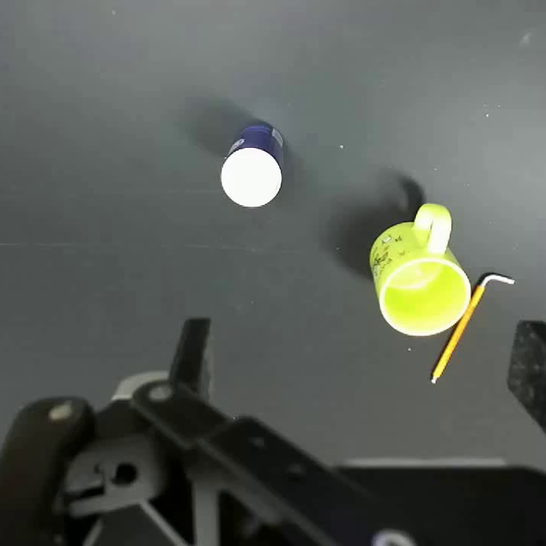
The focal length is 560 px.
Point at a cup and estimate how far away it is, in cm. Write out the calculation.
Location: (421, 279)
Endpoints: (404, 223), (435, 333)
Apparent size = √((435 − 404)² + (333 − 223)²) = 114 px
Actual size ≈ 12.1 cm
Depth = focal length × actual size ÷ apparent size = 560 × 12.1 ÷ 114 = 59.4 cm
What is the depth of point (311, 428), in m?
0.748
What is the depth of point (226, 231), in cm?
62.5
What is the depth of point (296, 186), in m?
0.597
